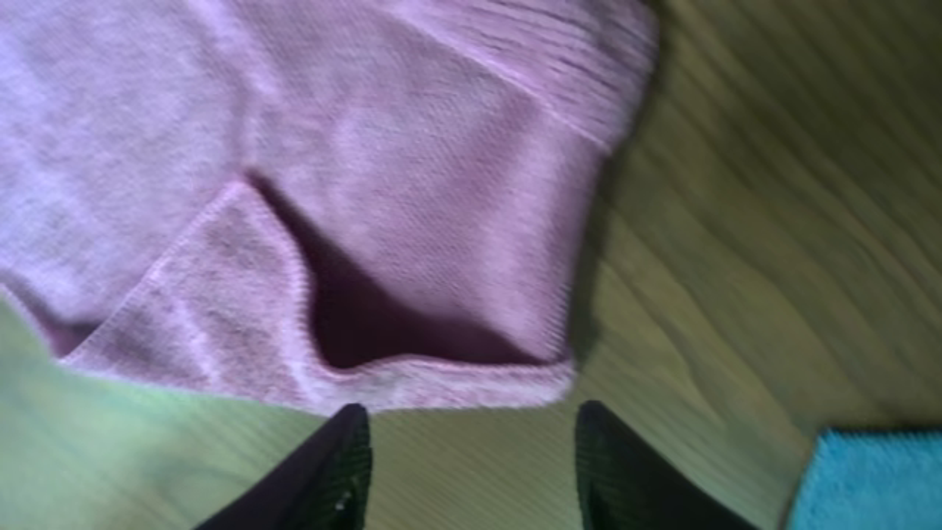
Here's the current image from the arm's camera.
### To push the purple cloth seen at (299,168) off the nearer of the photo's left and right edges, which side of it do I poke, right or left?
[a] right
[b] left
[a] right

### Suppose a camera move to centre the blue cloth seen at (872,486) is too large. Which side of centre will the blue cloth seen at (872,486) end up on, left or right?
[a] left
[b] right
[a] left

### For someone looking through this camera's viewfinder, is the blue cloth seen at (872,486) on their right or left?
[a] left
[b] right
[b] right

